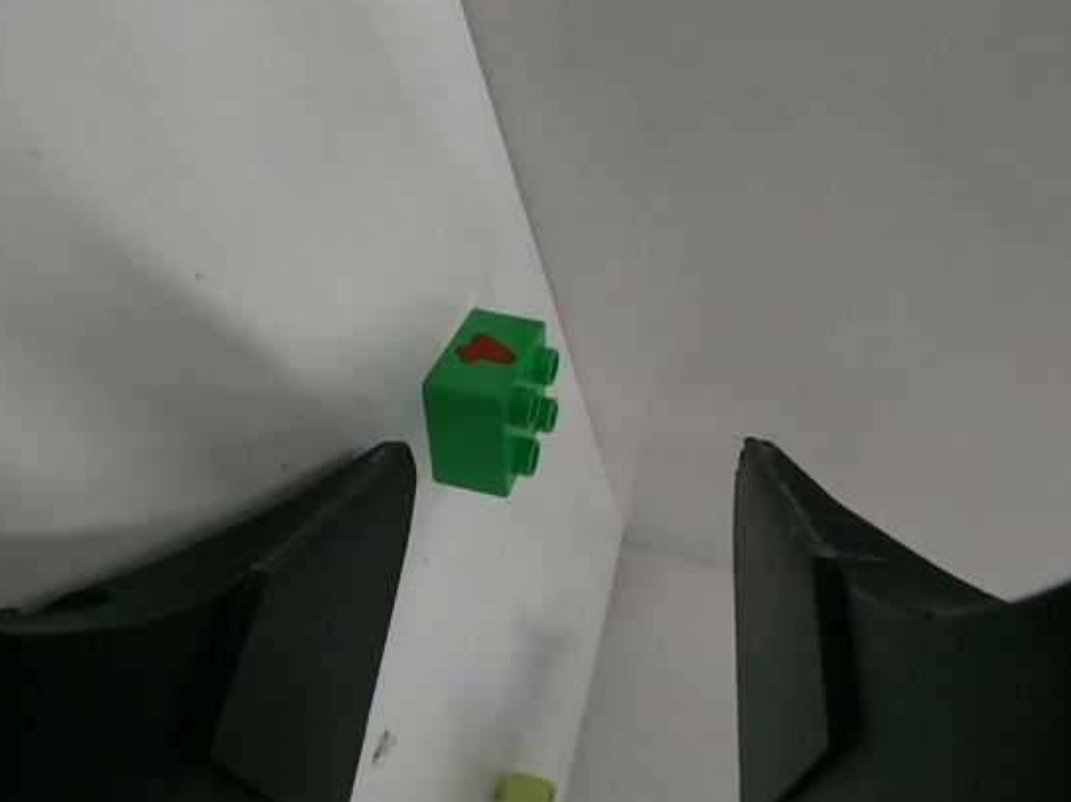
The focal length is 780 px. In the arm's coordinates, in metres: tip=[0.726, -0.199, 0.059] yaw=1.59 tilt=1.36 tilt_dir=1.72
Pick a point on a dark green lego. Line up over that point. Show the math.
Dark green lego: at (488, 406)
Where the gripper would land: (388, 435)
Gap right in the picture ≈ 0.019 m
Gap up in the picture ≈ -0.006 m (measured parallel to the ground, though from here the point appears above the landing spot)
Picture right, in the arm's axes = (cos(yaw), sin(yaw)) = (cos(1.59), sin(1.59)) = (-0.019, 1.000)
Picture up, in the arm's axes = (-sin(yaw), cos(yaw)) = (-1.000, -0.019)
Move = gap right · picture right + gap up · picture up = 0.019 · (-0.019, 1.000) + (-0.006) · (-1.000, -0.019) = (0.006, 0.019) m
New position = tip + move = (0.726, -0.199) + (0.006, 0.019) = (0.732, -0.180) m
Length of the move = √(0.006² + 0.019²) = 0.01992 m
Lined up before moving (within 0.02 m)? 0.01992 < 0.02, so yes
